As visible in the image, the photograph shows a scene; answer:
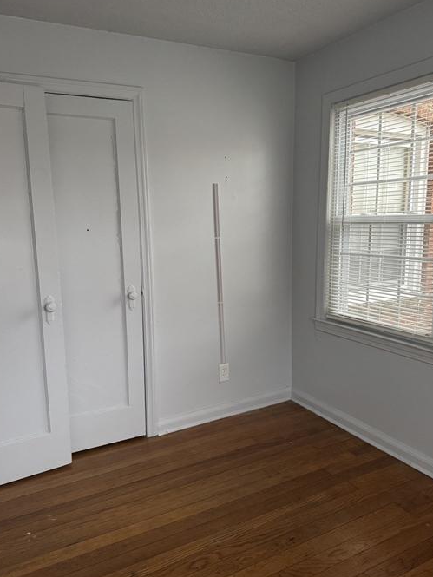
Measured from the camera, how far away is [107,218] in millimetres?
2744

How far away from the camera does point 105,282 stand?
2.79 m

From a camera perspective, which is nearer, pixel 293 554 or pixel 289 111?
pixel 293 554

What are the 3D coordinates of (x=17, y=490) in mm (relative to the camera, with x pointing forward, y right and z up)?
(2481, -1084, -1105)

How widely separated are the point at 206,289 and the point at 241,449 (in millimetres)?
1074

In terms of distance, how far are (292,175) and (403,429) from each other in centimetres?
189

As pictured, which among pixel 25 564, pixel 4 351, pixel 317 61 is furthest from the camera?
pixel 317 61

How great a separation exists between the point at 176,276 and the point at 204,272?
209 millimetres

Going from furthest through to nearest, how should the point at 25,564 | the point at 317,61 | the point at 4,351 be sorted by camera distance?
the point at 317,61, the point at 4,351, the point at 25,564

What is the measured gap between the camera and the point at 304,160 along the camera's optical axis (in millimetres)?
3258

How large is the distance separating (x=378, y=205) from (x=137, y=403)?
6.47ft

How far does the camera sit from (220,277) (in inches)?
125

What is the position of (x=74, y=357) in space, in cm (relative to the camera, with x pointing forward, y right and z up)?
(275, -86, -42)

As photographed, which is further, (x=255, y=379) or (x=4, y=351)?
(x=255, y=379)

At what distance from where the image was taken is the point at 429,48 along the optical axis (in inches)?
91.9

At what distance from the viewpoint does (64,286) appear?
2672 mm

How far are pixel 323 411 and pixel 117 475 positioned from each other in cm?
151

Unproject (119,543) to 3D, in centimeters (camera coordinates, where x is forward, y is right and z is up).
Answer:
(205, -44, -116)

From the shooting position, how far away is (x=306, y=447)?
285 cm

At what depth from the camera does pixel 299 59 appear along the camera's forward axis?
10.5ft

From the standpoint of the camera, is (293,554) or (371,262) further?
(371,262)

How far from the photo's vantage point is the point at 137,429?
9.85ft

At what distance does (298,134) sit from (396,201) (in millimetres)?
1017
